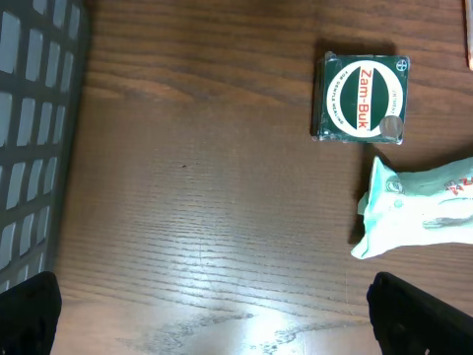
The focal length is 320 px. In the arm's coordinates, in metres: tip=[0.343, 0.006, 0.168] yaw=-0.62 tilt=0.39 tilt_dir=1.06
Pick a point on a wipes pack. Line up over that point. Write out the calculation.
Wipes pack: pixel (450, 203)
Where the gripper would land: (218, 203)
Gap right in the picture ≈ 0.165 m
Gap up in the picture ≈ 0.008 m
Picture right, in the arm's axes = (cos(yaw), sin(yaw)) = (cos(-0.62), sin(-0.62)) = (0.814, -0.581)
Picture up, in the arm's axes = (-sin(yaw), cos(yaw)) = (0.581, 0.814)
Move = gap right * picture right + gap up * picture up = 0.165 * (0.814, -0.581) + 0.008 * (0.581, 0.814) = (0.139, -0.089) m
Target = tip + move = (0.343, 0.006) + (0.139, -0.089) = (0.482, -0.083) m
Distance to move = sqrt(0.139^2 + (-0.089)^2) = 0.165 m
Lined up to begin with (within 0.02 m)? 0.165 >= 0.02, so no
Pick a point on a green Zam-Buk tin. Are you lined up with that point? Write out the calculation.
Green Zam-Buk tin: pixel (361, 89)
Where the gripper would land: (218, 203)
Gap right in the picture ≈ 0.102 m
Gap up in the picture ≈ 0.089 m
Picture right, in the arm's axes = (cos(yaw), sin(yaw)) = (cos(-0.62), sin(-0.62)) = (0.814, -0.581)
Picture up, in the arm's axes = (-sin(yaw), cos(yaw)) = (0.581, 0.814)
Move = gap right * picture right + gap up * picture up = 0.102 * (0.814, -0.581) + 0.089 * (0.581, 0.814) = (0.135, 0.013) m
Target = tip + move = (0.343, 0.006) + (0.135, 0.013) = (0.478, 0.019) m
Distance to move = sqrt(0.135^2 + 0.013^2) = 0.136 m
Lined up (within 0.02 m)? 0.136 >= 0.02, so no
